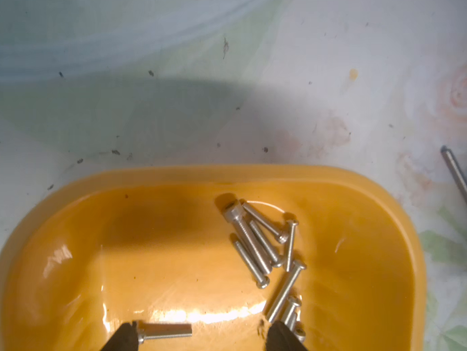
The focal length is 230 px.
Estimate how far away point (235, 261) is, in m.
0.147
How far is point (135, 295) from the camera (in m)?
0.141
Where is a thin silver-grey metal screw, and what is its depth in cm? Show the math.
Position in the image: (297, 265)
Endpoints: (267, 319), (301, 261)
Apparent span = √((301 − 267)² + (319 − 261)²) = 67 px
Physical span ≈ 4.2 cm
Depth = focal length × physical span / apparent span = 230 × 4.2 / 67 = 14.4 cm
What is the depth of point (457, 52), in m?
0.152
